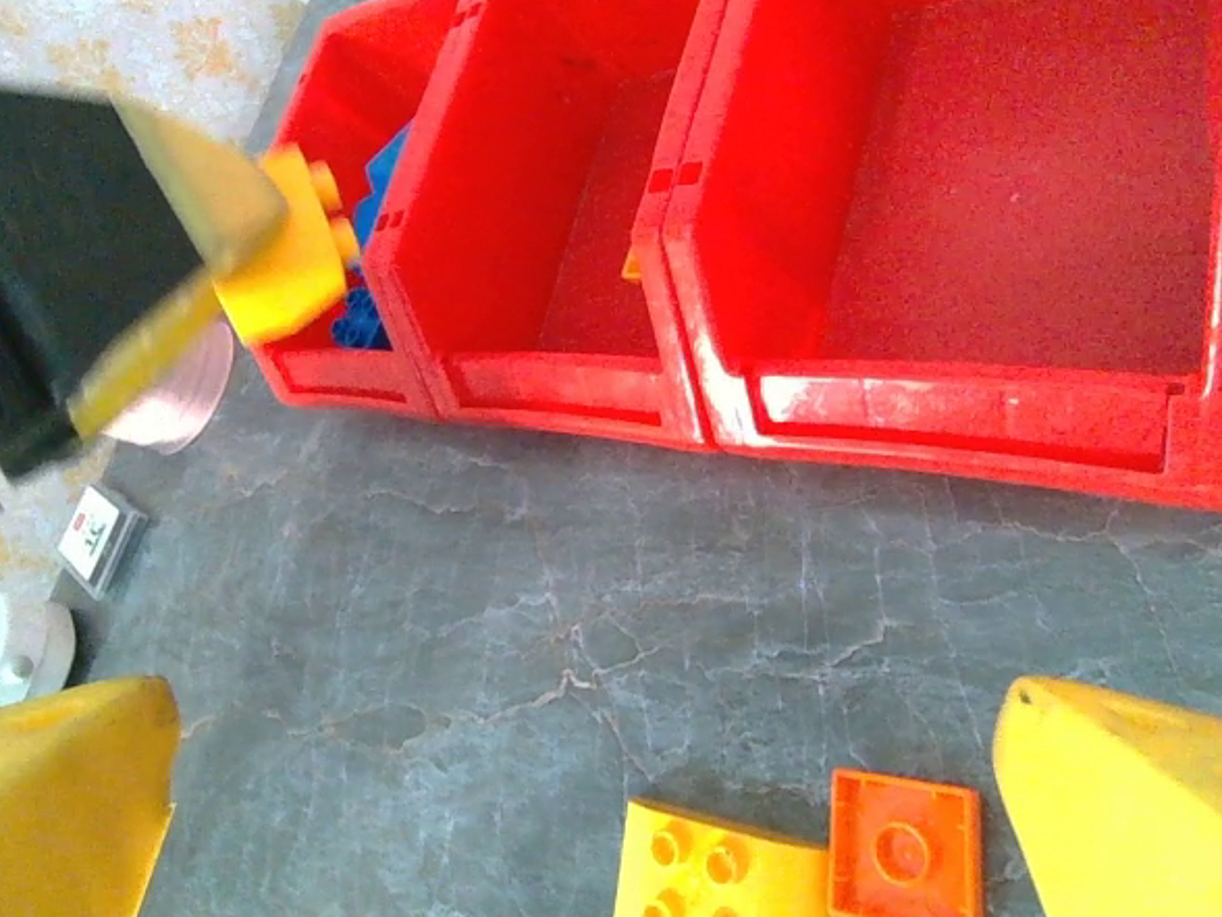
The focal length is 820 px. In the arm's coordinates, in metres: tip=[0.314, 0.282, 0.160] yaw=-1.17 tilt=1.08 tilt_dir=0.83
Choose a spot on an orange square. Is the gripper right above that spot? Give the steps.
Orange square: pixel (905, 845)
Spot straight below the gripper: (937, 773)
Error right in the image ≈ -0.011 m
Error up in the image ≈ -0.015 m
Image right, in the arm's axes = (cos(yaw), sin(yaw)) = (cos(-1.17), sin(-1.17)) = (0.390, -0.921)
Image up, in the arm's axes = (-sin(yaw), cos(yaw)) = (0.921, 0.390)
Move = error right × image right + error up × image up = -0.011 × (0.390, -0.921) + (-0.015) × (0.921, 0.390) = (-0.018, 0.004) m
Target = tip + move = (0.314, 0.282) + (-0.018, 0.004) = (0.296, 0.286) m
Length of the move = √((-0.018)² + 0.004²) = 0.018 m
Lined up (within 0.02 m)? 0.018 < 0.02, so yes
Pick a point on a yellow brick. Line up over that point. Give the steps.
Yellow brick: pixel (724, 866)
Spot straight below the gripper: (937, 773)
Error right in the image ≈ -0.052 m
Error up in the image ≈ -0.019 m
Image right, in the arm's axes = (cos(yaw), sin(yaw)) = (cos(-1.17), sin(-1.17)) = (0.390, -0.921)
Image up, in the arm's axes = (-sin(yaw), cos(yaw)) = (0.921, 0.390)
Move = error right × image right + error up × image up = -0.052 × (0.390, -0.921) + (-0.019) × (0.921, 0.390) = (-0.038, 0.040) m
Target = tip + move = (0.314, 0.282) + (-0.038, 0.040) = (0.276, 0.322) m
Length of the move = √((-0.038)² + 0.040²) = 0.055 m
Lined up before the move (within 0.02 m)? 0.055 ≥ 0.02, so no
